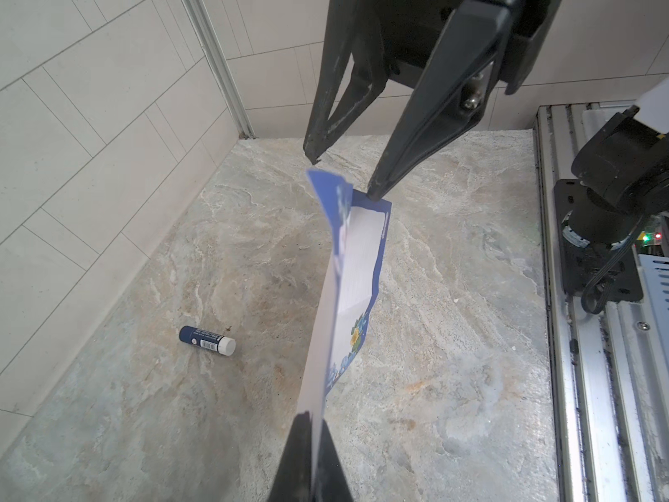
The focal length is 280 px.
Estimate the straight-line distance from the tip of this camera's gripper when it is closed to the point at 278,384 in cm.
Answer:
32.2

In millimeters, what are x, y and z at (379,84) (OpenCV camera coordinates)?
(27, -101, 193)

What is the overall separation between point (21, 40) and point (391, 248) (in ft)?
2.11

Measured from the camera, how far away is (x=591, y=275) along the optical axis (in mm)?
395

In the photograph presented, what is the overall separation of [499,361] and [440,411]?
9.4cm

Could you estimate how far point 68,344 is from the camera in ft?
1.55

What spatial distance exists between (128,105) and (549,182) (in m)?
0.79

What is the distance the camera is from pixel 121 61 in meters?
0.52

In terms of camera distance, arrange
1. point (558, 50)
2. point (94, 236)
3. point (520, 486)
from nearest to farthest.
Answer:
point (520, 486)
point (94, 236)
point (558, 50)

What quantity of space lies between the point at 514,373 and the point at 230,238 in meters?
0.52

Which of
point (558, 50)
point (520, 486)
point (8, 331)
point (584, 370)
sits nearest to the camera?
point (520, 486)

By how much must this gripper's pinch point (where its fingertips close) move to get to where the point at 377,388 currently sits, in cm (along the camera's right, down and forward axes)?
(6.4, 11.0, 26.8)

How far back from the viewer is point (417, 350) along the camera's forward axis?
1.250ft

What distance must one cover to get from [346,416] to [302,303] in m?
0.17

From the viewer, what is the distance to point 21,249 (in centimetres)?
40.2

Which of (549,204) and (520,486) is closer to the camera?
(520,486)

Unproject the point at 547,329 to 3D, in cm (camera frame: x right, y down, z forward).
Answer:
(26.4, 9.3, 37.9)

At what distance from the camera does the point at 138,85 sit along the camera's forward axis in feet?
1.82

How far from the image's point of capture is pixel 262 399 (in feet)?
1.22

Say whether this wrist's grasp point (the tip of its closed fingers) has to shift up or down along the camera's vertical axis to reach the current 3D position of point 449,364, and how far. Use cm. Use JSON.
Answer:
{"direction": "down", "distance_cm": 8.0}

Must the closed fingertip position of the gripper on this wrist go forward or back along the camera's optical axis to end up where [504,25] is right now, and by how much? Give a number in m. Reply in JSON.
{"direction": "forward", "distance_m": 0.032}

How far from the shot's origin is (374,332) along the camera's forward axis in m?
0.40

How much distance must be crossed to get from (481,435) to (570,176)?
42.1 cm

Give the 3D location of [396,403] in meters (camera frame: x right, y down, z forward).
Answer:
(0.074, 0.177, 0.345)

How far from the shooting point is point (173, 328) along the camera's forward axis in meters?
0.47

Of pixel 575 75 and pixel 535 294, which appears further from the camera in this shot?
pixel 575 75
